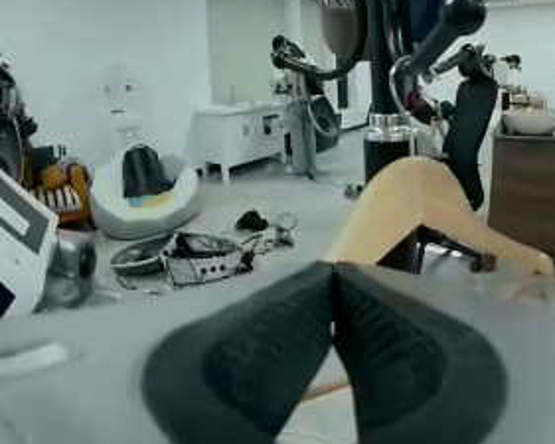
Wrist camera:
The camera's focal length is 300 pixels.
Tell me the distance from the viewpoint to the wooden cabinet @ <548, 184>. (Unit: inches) Maybe 40.8 in.
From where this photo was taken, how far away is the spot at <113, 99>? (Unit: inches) 100.7 in, roughly.
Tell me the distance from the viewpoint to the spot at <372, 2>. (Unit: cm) Close to 18.9 cm.
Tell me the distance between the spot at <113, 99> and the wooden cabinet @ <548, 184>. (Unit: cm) Around 333.2 cm.
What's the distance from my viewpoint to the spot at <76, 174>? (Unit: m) Close to 2.197 m.
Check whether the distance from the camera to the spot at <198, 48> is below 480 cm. Yes.
